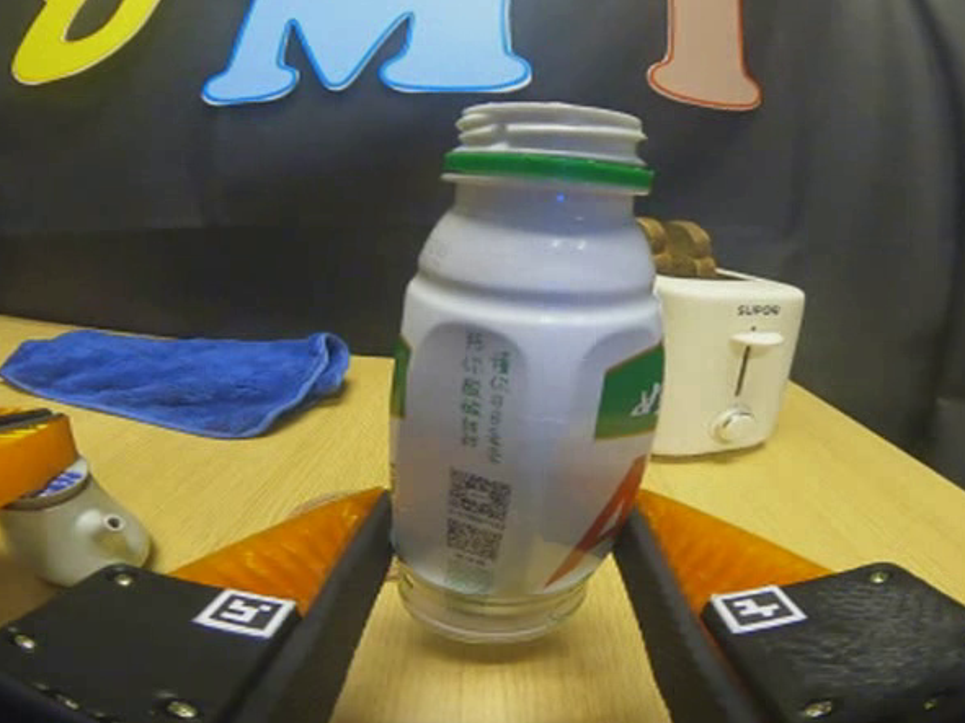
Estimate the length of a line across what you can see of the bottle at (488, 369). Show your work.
Actual size ≈ 5.5 cm
Opposite edges: (396, 360), (659, 387)
Size in pixels = √((659 − 396)² + (387 − 360)²) = 264 px
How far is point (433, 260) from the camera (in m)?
0.097
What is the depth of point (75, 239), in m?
0.532
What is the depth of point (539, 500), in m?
0.097
